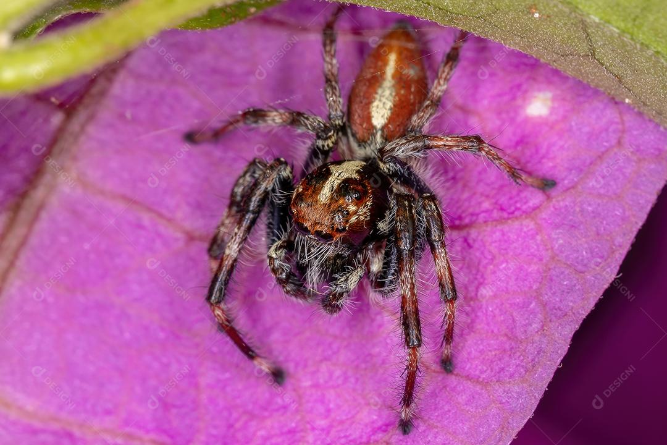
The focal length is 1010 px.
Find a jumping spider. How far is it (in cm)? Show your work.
Location: (352, 196)
Endpoints: (278, 380), (412, 30)
Span in the image = √((412 − 278)² + (380 − 30)²) = 375 px
Real span ≈ 1.2 cm
Depth = focal length × real span ÷ span in the image = 1010 × 1.2 ÷ 375 = 3.2 cm
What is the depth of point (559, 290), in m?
0.03
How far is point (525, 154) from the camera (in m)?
0.03
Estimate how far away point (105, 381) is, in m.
0.03
